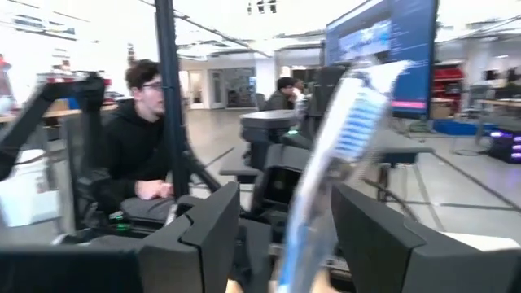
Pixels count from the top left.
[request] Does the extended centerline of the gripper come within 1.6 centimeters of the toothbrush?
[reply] No
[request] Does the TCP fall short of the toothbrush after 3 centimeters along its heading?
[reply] No
